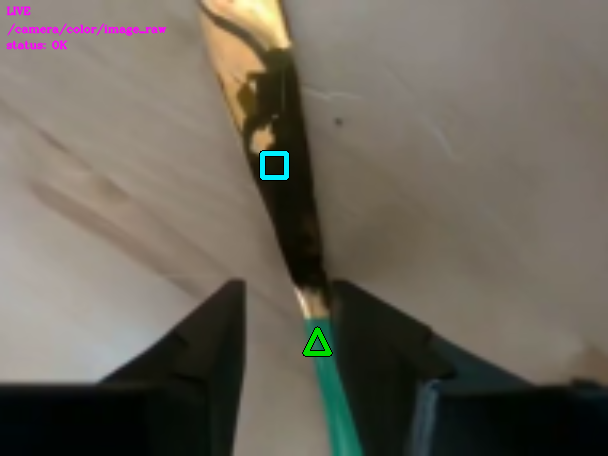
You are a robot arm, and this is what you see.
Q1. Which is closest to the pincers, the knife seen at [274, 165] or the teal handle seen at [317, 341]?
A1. the teal handle

